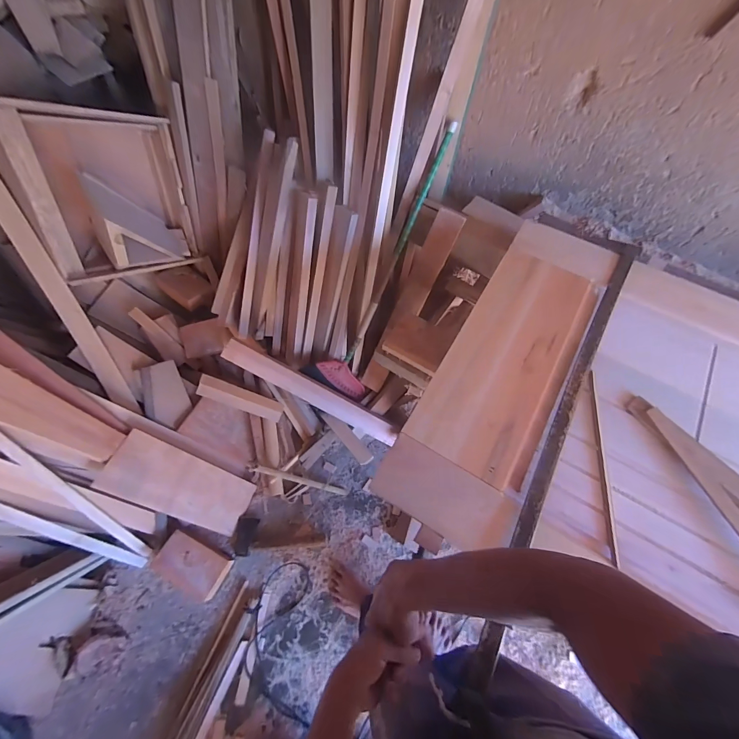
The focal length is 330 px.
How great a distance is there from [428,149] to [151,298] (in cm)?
117.9

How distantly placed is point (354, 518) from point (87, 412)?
0.893 m

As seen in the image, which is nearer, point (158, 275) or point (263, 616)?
point (263, 616)

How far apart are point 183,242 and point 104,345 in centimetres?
47.2

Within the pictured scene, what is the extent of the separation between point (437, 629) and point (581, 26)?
1.611 meters

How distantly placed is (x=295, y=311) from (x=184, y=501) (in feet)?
2.434

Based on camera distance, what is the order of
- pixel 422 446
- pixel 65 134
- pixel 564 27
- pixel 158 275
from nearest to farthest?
1. pixel 422 446
2. pixel 564 27
3. pixel 65 134
4. pixel 158 275

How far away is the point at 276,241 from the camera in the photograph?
1.069 meters

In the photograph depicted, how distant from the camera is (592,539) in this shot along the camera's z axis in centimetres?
54.6

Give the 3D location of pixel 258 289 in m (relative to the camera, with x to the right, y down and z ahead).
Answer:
(-0.393, -0.282, 1.167)

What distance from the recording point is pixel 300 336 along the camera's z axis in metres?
1.211

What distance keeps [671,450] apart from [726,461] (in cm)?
11.7

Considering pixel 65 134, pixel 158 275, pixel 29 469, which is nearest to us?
pixel 29 469

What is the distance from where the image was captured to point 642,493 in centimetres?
57.6

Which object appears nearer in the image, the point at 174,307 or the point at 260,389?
the point at 260,389

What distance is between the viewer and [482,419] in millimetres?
623

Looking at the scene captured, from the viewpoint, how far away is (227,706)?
951mm

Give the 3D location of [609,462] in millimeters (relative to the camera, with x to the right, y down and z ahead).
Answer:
(433, 167, 595)

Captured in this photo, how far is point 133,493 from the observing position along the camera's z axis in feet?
3.323

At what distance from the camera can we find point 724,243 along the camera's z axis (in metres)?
0.834

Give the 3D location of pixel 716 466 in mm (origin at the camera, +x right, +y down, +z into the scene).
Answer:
(615, 172, 585)

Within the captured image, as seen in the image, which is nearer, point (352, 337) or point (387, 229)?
point (387, 229)

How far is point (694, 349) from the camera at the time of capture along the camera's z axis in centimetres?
68.6
